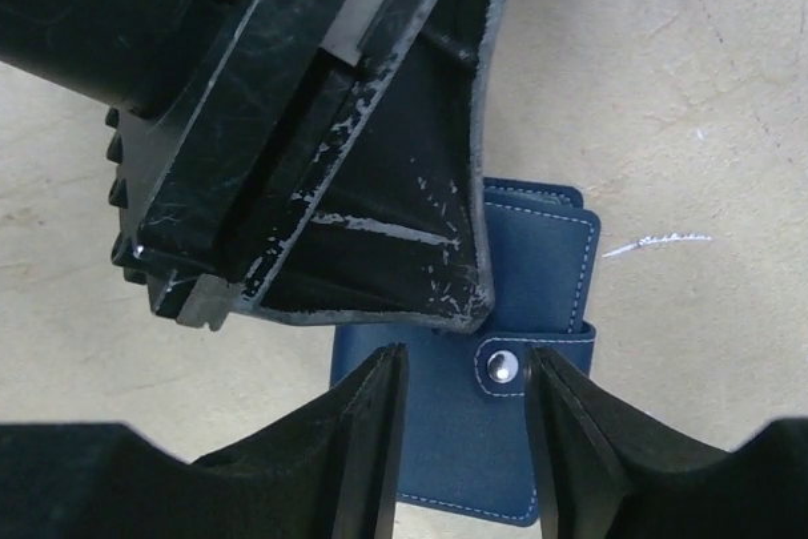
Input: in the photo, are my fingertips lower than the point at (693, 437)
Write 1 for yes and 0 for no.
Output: 0
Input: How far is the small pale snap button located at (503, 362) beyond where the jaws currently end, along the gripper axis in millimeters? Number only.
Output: 16
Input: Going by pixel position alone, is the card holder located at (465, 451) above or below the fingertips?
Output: below
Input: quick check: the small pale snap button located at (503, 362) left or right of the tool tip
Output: right
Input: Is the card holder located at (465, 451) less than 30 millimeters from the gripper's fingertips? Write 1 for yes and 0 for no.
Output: 0
